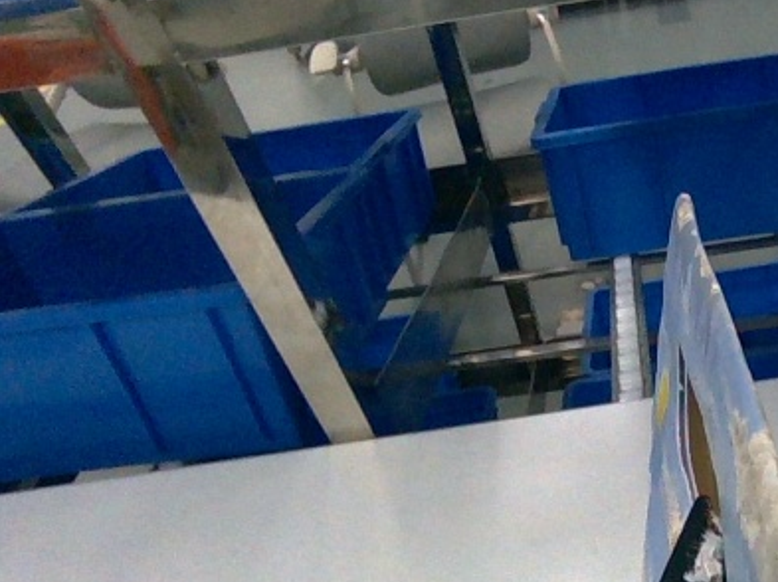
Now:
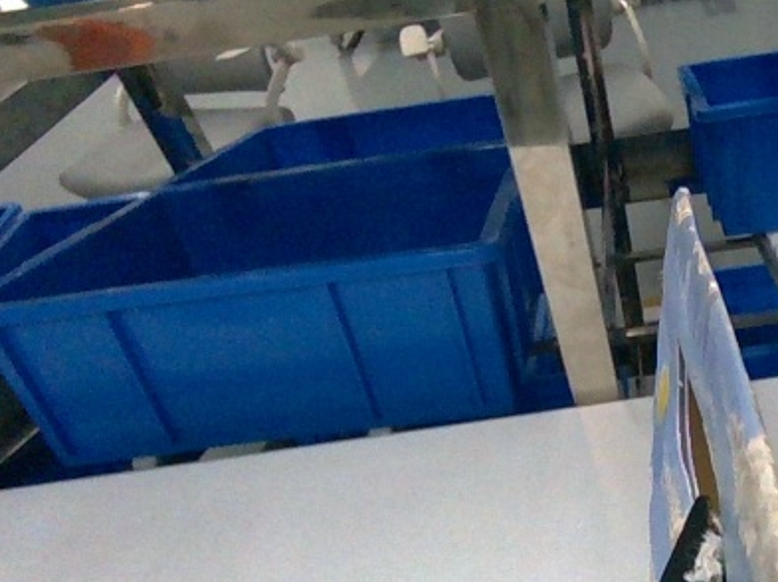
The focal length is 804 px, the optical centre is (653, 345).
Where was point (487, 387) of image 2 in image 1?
[270, 421]
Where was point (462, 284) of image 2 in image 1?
[225, 323]
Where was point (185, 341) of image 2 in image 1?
out of view
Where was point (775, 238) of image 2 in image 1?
[619, 263]
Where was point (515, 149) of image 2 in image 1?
[205, 201]
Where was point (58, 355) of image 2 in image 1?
out of view
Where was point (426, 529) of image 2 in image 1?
[154, 570]
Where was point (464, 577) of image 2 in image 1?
out of view
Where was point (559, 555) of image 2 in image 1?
out of view
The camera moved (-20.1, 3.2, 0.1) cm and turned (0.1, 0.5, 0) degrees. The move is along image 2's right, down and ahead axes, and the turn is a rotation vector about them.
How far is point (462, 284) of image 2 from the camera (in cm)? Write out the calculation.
Same point in image 1: (225, 323)
Lens distortion: small
Without the rotation = (225, 323) rotated by (-0.1, -0.5, 0) degrees = (216, 324)
Parallax in x = 216 − 462 = -246 px
Pixels from centre = 216 − 653 = -437 px
Depth = (focal length × move right − pixels from centre × move ahead) ÷ parallax = (804 × (-20.1) − (-437) × 0.1) ÷ (-246) = (-16160.4 − (-43.7)) ÷ (-246) = -16116.7 ÷ (-246) = 65.5 cm
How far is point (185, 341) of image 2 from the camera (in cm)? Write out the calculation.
Same point in image 1: out of view, so can't triangulate
Depth by eye ≈ 66.3 cm
